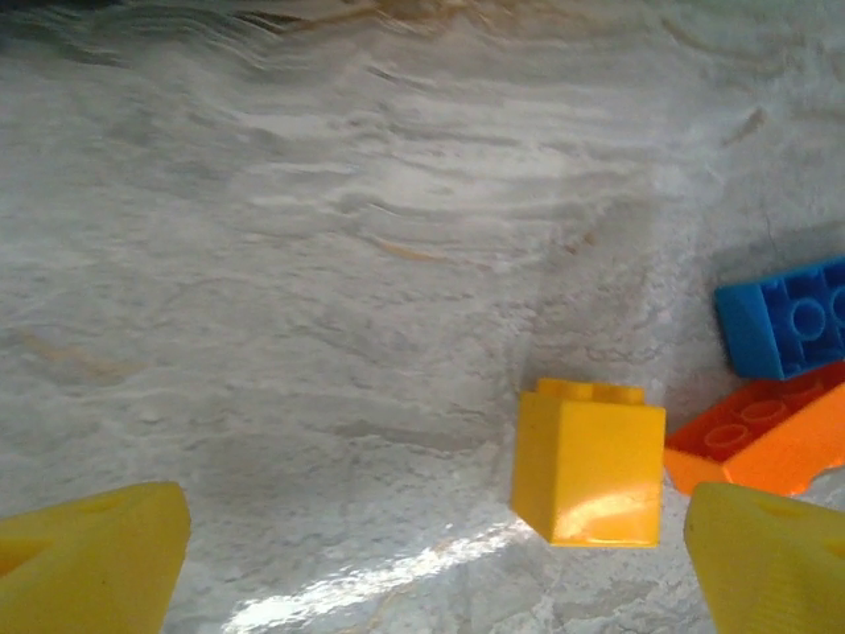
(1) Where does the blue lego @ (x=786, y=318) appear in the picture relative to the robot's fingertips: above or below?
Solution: above
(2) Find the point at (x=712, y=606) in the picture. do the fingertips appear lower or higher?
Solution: higher
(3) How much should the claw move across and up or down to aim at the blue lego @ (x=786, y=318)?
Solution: 11.1 cm right / 0.1 cm up
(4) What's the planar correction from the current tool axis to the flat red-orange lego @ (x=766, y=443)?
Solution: 9.8 cm right / 2.7 cm down
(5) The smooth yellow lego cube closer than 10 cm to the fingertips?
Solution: yes
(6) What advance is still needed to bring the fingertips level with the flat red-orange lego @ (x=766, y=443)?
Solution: about 5.3 cm
